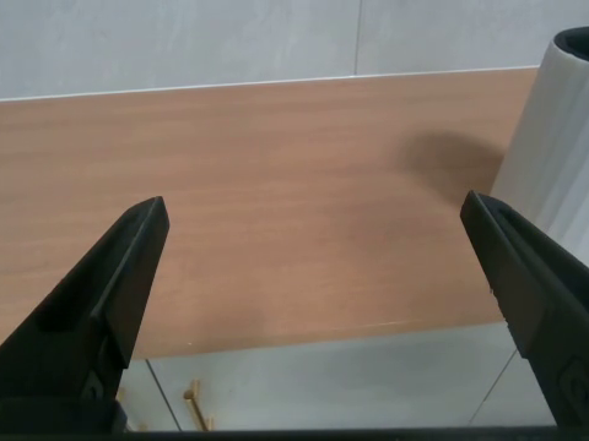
What distance separates the spot at pixel column 498, row 23 from the spot at pixel column 515, row 26 in centimetres?
The distance is about 4 centimeters.
How far is the spot at pixel column 528, row 134 from the spot at pixel column 201, row 288 in centimetres?
Roughly 36 centimeters.
Taking 190 centimeters as the threshold, is the spot at pixel column 515, row 26 beyond it from the camera? (yes/no)
No.
What depth would a depth sensor at the camera report for the spot at pixel column 46, row 83 in centimetres?
75 centimeters, roughly.
Which one is more in the foreground, the spot at pixel column 443, row 403 or the spot at pixel column 528, row 134?
The spot at pixel column 528, row 134, it seems.
what depth is the spot at pixel column 498, row 23 at
In centimetres, please.
It's about 80 centimeters away.
